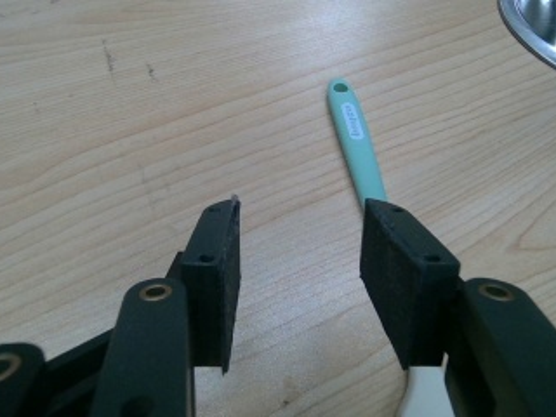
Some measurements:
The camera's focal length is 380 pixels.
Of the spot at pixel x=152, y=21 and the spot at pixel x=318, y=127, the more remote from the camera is the spot at pixel x=152, y=21.
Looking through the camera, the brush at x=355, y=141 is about 179 mm away.
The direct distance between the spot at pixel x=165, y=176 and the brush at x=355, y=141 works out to 90 mm.
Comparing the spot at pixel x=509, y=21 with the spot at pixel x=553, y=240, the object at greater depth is the spot at pixel x=509, y=21.
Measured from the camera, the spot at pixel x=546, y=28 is 230 mm away.
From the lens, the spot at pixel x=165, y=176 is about 174 mm away.
